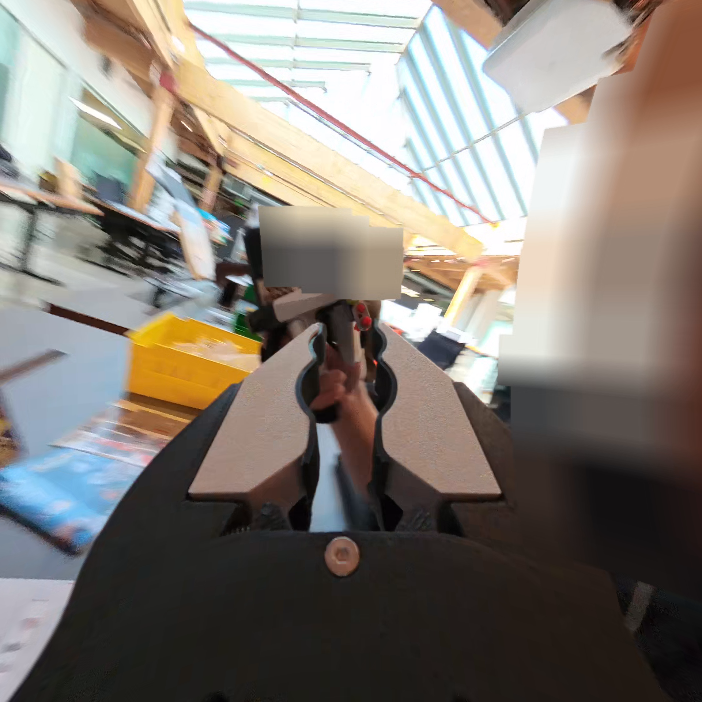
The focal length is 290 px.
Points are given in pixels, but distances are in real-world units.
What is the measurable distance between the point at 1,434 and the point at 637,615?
0.575 metres

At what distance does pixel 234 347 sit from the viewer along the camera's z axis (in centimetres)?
67.2

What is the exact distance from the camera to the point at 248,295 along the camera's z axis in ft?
5.580

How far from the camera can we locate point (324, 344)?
13.0 cm

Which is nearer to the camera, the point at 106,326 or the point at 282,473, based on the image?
the point at 282,473

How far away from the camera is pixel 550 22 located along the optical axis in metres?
1.442

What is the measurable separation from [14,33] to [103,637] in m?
7.198

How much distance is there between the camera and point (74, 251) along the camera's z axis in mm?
3812

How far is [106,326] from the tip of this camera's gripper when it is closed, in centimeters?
85.2

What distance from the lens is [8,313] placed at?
22.65 inches

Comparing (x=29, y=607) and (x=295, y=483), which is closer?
(x=295, y=483)

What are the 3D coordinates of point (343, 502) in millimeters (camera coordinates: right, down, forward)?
(-13, 243, 473)

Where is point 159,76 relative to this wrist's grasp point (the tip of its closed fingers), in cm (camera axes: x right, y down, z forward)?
(-322.1, -461.9, 481.4)

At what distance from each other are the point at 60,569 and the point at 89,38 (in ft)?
26.037

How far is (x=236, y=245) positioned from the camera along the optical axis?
3749mm

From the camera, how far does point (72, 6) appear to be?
449.1 centimetres

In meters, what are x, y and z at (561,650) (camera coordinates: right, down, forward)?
(0.029, 0.041, 0.040)

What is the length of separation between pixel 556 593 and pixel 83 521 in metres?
0.398

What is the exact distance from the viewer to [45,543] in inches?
10.33

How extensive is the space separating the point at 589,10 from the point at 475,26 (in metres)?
0.879

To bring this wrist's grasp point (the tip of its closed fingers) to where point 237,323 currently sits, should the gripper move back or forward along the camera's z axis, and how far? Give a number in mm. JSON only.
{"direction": "forward", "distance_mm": 831}

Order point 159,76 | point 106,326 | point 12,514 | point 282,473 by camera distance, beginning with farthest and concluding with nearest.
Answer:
point 159,76 → point 106,326 → point 12,514 → point 282,473

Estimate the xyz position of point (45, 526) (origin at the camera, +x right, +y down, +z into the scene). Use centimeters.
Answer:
(-28.0, 16.0, 26.9)

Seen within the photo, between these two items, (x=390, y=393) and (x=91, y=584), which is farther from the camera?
(x=390, y=393)

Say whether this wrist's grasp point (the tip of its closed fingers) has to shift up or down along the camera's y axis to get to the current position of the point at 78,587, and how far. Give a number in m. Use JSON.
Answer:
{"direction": "down", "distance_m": 0.055}

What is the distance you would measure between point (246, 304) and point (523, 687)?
1.770 meters

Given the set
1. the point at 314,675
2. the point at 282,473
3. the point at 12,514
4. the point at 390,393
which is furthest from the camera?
the point at 12,514
